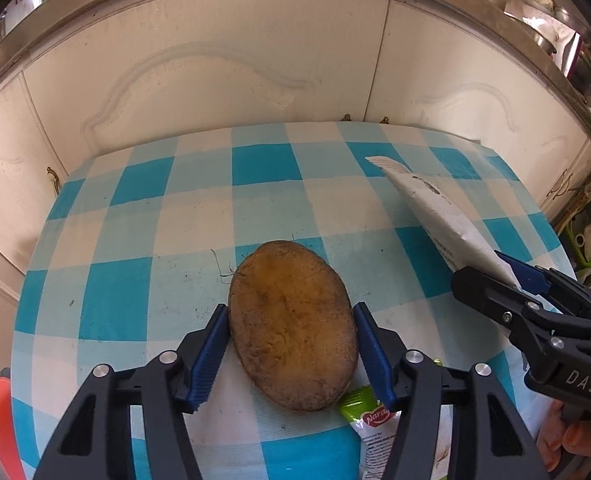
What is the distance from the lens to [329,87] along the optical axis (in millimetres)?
228

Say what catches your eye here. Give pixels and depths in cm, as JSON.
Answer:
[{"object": "blue-and-white checked cloth", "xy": [134, 240], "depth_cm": 14.9}, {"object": "brown oval potato", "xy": [294, 325], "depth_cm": 10.7}]

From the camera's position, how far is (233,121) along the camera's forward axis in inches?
9.49

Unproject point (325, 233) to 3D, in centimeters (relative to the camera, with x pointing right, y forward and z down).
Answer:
(2.0, 16.2, -0.4)

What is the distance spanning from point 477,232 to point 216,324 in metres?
0.13

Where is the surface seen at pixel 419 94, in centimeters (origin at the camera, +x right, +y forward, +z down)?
(15.4, 24.1, -18.1)

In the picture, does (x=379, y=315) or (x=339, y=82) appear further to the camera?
(x=339, y=82)

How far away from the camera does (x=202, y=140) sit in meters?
0.22

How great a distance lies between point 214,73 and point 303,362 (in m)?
0.25

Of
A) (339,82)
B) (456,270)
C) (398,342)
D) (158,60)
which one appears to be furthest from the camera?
(339,82)

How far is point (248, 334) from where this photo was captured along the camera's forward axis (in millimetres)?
104

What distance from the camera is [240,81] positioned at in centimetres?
20.5

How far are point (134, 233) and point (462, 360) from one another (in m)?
0.24

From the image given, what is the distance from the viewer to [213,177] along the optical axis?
19.0cm

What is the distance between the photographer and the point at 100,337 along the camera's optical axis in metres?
0.10

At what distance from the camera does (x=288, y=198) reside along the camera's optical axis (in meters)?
0.18

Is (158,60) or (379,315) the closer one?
(379,315)

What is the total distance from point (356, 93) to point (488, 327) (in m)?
0.26
